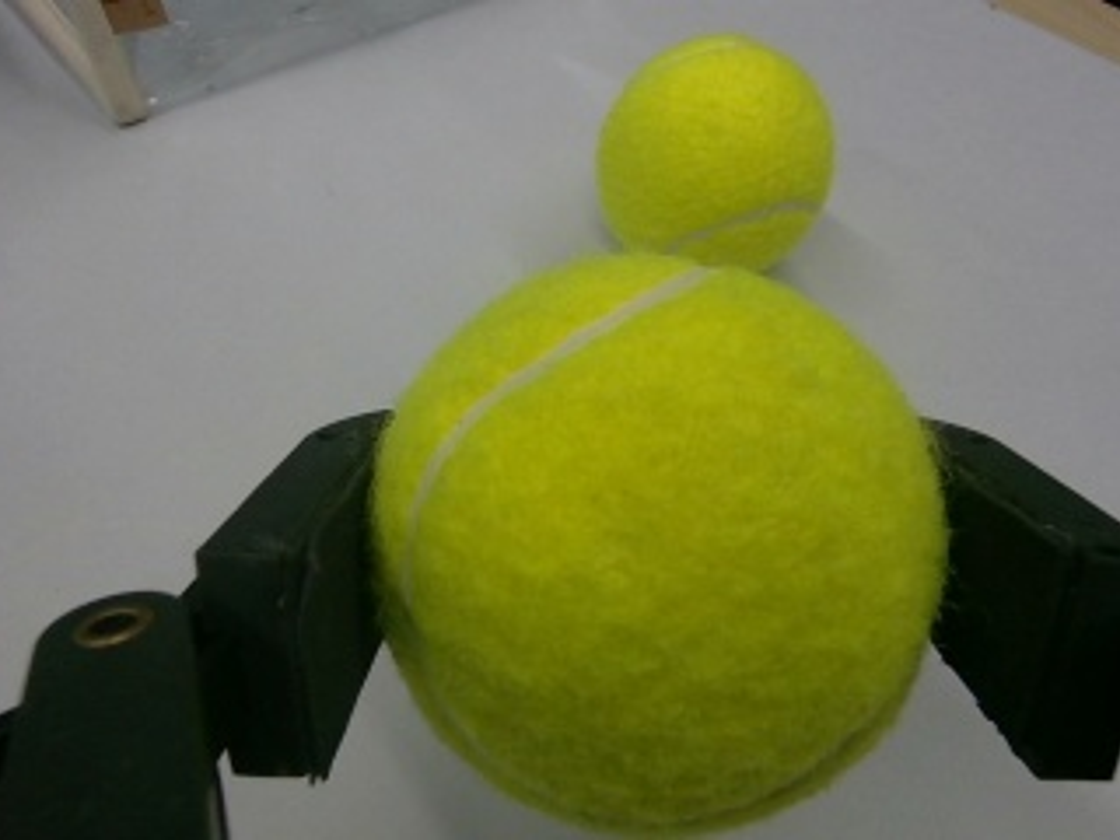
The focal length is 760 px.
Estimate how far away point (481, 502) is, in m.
0.070
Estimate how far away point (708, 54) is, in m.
0.193
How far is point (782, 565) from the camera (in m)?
0.067
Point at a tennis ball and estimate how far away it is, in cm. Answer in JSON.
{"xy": [659, 533], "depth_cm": 6.6}
